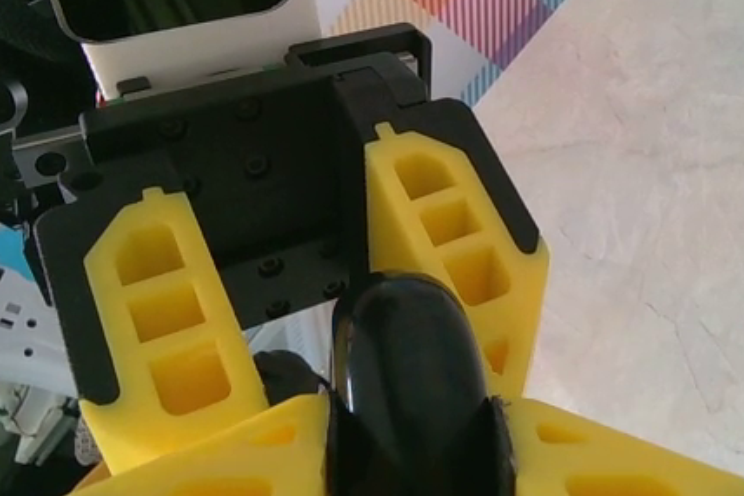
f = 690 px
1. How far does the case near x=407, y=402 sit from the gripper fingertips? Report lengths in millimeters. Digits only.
13
